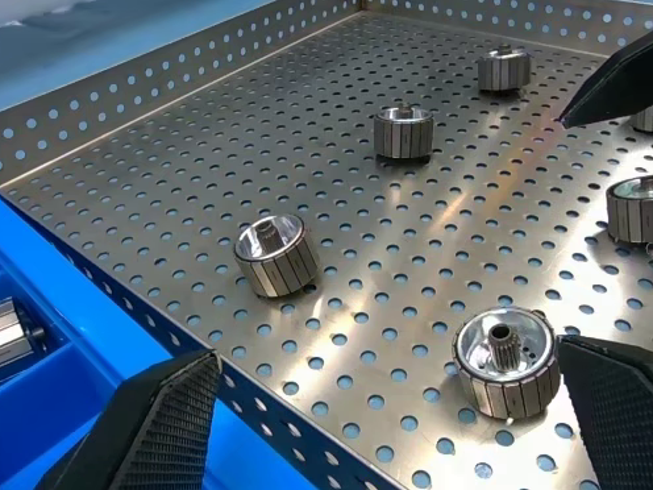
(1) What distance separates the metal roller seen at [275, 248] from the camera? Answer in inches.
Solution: 10.0 inches
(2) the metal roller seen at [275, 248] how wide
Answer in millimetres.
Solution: 35 millimetres
